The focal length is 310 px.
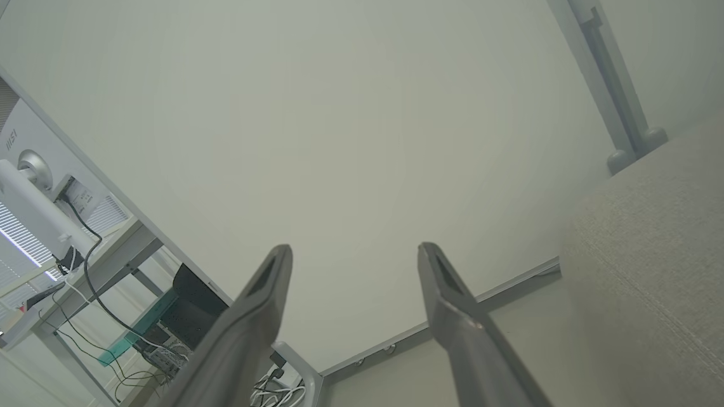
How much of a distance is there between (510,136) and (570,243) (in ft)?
1.00

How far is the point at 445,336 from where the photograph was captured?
0.274 ft

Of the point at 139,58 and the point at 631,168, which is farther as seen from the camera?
the point at 139,58

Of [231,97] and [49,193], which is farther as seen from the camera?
[49,193]

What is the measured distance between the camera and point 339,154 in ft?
2.24

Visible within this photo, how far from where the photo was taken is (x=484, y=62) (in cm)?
60.6

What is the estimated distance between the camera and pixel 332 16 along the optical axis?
1.949 ft

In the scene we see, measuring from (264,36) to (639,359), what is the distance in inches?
28.61

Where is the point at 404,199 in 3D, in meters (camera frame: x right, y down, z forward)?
(0.096, -0.008, 0.707)

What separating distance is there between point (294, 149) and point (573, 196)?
24.12 inches

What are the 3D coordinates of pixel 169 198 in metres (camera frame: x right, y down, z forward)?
(-0.472, -0.011, 0.746)

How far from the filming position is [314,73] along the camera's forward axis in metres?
0.63

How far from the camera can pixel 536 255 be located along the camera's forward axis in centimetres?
73.4

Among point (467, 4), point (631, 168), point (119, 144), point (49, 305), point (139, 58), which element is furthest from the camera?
point (49, 305)

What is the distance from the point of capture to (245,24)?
605 mm

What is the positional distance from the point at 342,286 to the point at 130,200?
0.57 m

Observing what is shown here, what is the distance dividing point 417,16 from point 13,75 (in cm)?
90.5

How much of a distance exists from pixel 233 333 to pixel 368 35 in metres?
0.64

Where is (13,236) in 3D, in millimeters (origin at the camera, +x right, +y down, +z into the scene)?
(-2636, 239, 2156)

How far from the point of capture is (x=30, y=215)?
967 mm

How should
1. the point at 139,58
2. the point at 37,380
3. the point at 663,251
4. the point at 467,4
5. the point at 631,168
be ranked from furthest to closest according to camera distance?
the point at 37,380 > the point at 139,58 > the point at 467,4 > the point at 631,168 > the point at 663,251

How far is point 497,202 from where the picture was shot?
696mm

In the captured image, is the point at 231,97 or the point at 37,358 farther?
the point at 37,358
